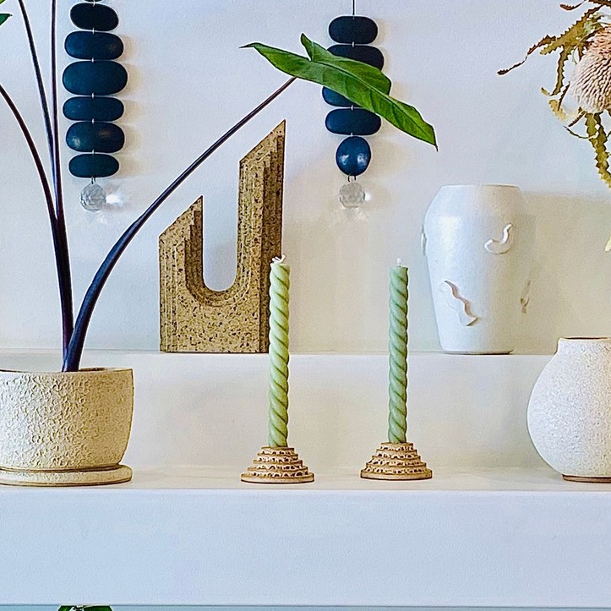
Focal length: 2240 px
As far as I can tell, the spot at (188, 545) is 2.39 m from the camera.
The segment joining the green twisted taper candle near (279, 349) and the small white planter near (477, 266) has a length of 0.26 m.
The camera sees the small white planter near (477, 266) at a depth of 2.59 m.
From the viewpoint of this photo, the green twisted taper candle near (279, 349) is 2.49 m away.
The z-distance from the camera to the spot at (65, 471) is 2.42 m.
